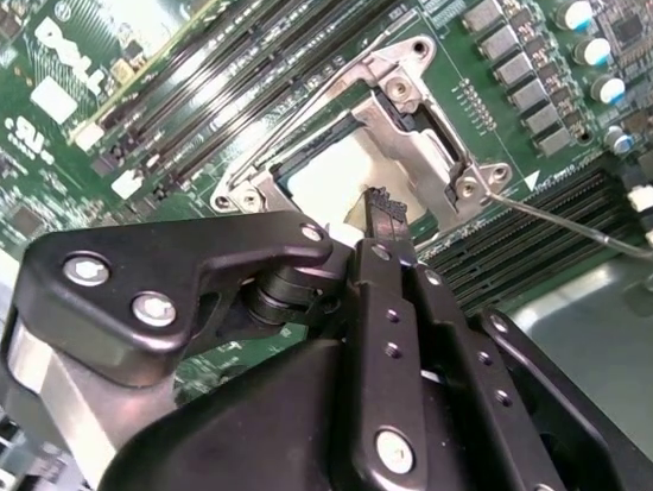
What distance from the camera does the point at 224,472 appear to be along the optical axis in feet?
0.19

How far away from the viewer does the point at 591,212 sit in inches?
7.17

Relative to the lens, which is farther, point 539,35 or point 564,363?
point 564,363

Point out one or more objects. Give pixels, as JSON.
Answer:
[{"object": "thin wire lever", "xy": [556, 218]}]

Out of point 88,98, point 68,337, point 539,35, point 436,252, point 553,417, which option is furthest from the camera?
point 436,252

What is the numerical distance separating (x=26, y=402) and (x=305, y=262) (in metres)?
0.06

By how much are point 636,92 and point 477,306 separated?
10.3 centimetres

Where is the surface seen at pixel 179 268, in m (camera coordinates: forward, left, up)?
(0.083, 0.025, -0.004)

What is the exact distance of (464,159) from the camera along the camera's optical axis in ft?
0.56

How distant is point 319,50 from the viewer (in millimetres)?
158

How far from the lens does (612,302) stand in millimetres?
189

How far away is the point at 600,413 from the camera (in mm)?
103

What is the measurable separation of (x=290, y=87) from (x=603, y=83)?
10.6 cm

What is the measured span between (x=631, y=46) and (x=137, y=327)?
0.17m

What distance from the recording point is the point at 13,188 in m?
0.19

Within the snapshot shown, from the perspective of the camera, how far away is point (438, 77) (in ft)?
0.53

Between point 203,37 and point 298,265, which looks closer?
point 298,265

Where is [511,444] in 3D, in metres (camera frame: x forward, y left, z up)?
(0.074, -0.030, -0.032)
